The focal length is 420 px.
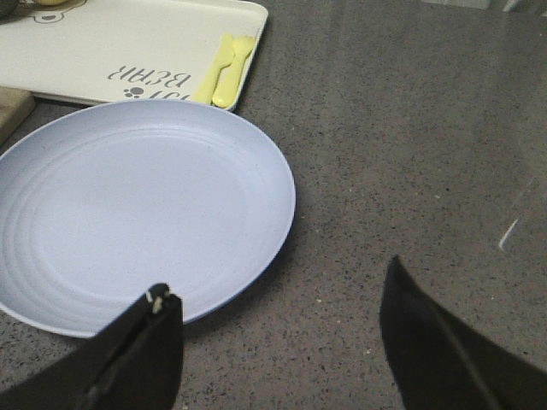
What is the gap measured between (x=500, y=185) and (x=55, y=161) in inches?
15.08

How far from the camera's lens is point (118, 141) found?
0.37 meters

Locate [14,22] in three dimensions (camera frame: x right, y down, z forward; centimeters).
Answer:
(-31.5, -21.2, 52.0)

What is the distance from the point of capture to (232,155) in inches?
14.44

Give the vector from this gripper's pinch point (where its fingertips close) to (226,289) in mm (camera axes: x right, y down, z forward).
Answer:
(-31, 29, 152)

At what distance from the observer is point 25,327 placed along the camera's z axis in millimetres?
268

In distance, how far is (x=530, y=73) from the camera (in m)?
0.52

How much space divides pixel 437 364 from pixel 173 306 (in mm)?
62

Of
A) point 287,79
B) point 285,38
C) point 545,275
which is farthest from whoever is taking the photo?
point 285,38

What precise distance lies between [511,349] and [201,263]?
0.21 m

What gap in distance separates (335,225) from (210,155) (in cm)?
12.6

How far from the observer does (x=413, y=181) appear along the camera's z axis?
0.38m

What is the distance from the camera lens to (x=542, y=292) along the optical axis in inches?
11.91

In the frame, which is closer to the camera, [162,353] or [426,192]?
[162,353]

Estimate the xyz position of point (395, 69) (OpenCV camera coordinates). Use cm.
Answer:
(14.9, -15.0, 50.6)

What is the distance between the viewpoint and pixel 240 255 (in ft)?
0.98

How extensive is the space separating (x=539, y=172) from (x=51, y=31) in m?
0.56

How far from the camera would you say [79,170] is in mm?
353

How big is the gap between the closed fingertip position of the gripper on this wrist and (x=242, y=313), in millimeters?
171

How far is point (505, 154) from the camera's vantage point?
1.340 feet

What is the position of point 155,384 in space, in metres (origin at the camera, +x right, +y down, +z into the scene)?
(-0.026, 0.043, 0.095)

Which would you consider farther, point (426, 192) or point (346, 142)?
point (346, 142)

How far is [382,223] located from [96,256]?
219 mm

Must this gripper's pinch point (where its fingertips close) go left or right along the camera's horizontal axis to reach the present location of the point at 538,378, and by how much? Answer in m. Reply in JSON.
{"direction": "right", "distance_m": 0.039}

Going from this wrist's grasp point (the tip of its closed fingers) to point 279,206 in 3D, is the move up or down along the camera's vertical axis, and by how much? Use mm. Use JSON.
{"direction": "up", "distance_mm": 24}

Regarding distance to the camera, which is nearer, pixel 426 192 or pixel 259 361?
pixel 259 361

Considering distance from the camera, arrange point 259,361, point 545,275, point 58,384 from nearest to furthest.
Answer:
1. point 58,384
2. point 259,361
3. point 545,275
